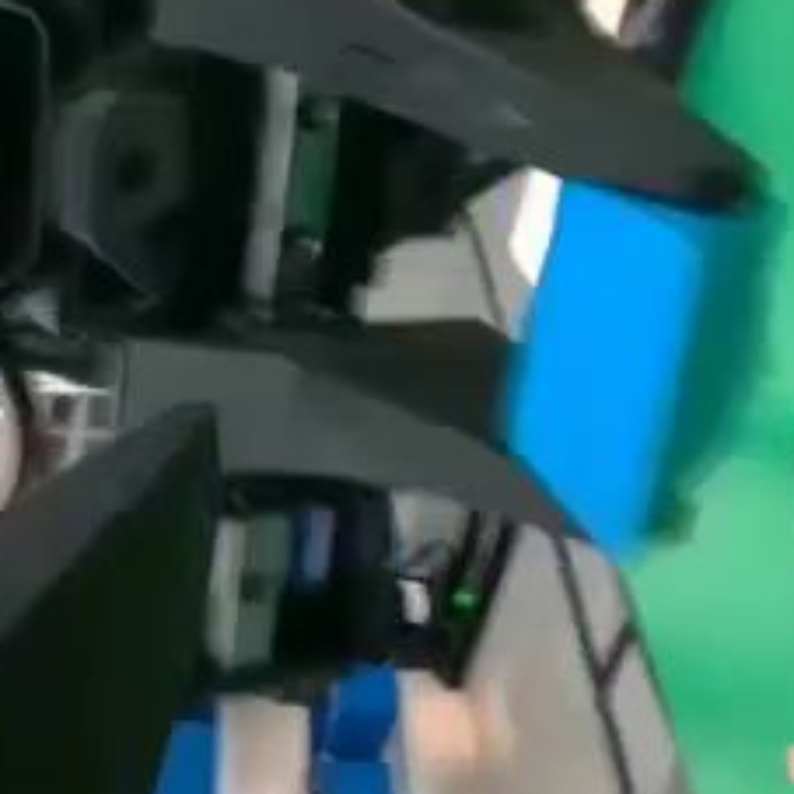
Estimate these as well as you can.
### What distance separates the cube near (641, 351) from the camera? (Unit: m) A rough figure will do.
Roughly 0.10 metres

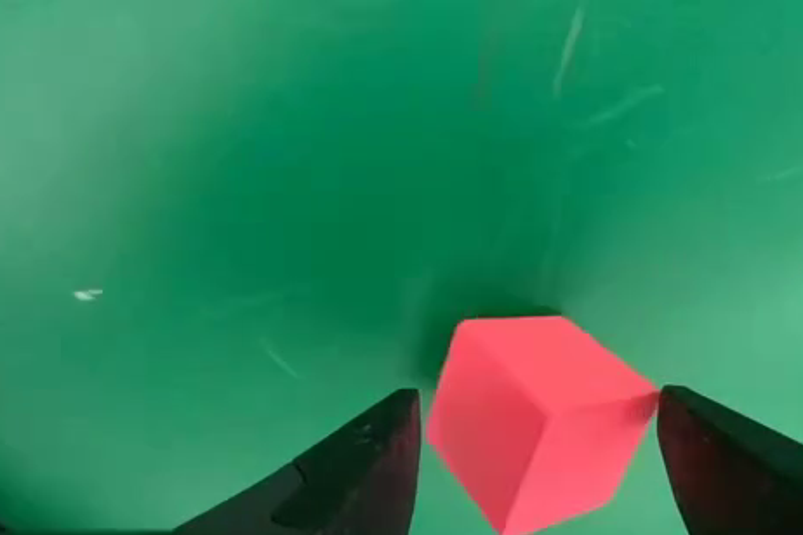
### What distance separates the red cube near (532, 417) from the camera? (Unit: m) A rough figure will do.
Roughly 0.09 metres

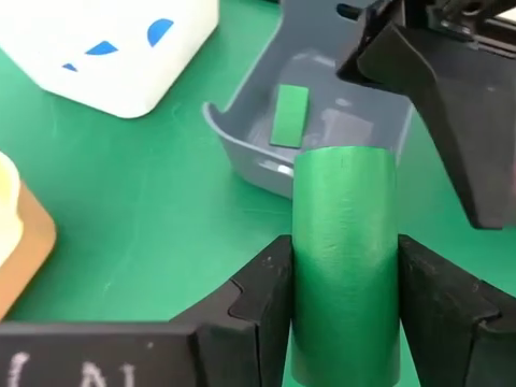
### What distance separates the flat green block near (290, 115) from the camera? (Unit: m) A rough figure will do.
Roughly 0.33 metres

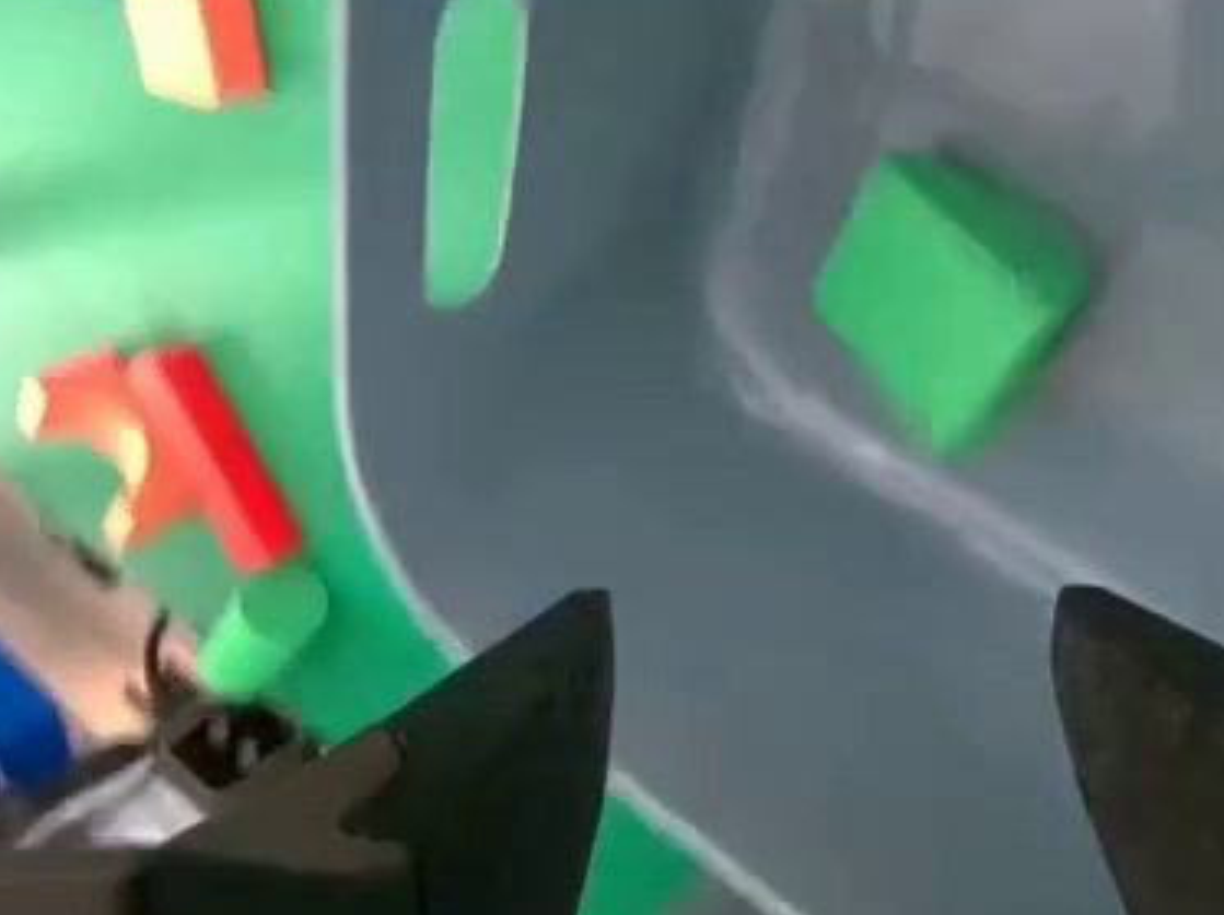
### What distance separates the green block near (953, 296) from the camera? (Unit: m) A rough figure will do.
Roughly 0.15 metres

